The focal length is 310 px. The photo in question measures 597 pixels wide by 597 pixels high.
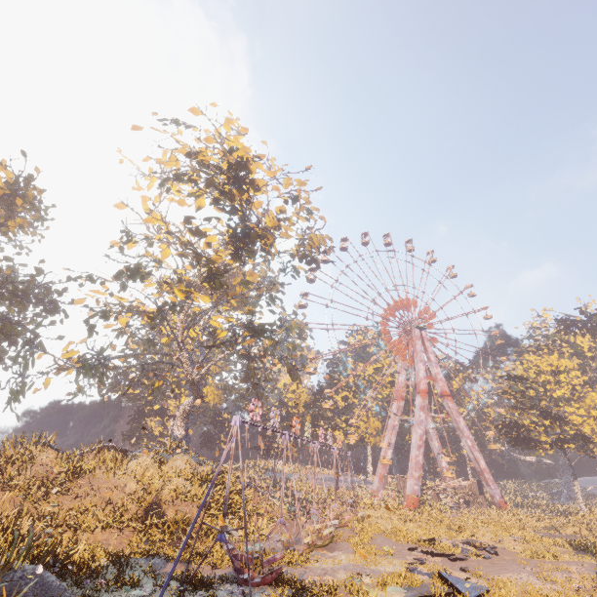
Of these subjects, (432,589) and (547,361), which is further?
(547,361)

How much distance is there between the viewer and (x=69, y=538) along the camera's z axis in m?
15.4

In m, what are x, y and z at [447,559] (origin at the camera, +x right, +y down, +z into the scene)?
(8.62, 15.11, 17.97)

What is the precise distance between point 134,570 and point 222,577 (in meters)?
3.63

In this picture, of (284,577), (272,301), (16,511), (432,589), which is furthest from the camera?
(272,301)

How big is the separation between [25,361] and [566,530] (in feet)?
170

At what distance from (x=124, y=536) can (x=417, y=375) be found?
43.3m

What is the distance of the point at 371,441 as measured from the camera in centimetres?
5553

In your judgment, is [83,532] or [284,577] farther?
[83,532]

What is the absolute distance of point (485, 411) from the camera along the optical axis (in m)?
69.7

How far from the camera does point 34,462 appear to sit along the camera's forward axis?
19819mm

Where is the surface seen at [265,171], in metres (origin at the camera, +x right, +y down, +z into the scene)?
(-2.50, -9.72, 23.95)

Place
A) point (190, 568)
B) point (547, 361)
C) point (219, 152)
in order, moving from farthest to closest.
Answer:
point (547, 361)
point (219, 152)
point (190, 568)

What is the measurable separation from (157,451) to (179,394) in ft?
93.7

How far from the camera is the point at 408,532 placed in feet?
80.4

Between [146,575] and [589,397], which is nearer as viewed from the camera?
[146,575]

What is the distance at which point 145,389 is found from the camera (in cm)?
5545

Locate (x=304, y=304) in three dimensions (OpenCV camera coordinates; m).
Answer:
(1.03, 1.03, 50.66)

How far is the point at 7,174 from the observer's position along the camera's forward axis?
109ft

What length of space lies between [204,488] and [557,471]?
9076 centimetres

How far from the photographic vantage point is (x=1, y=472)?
18.2 meters

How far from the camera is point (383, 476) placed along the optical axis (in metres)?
45.3

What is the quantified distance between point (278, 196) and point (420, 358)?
37943mm
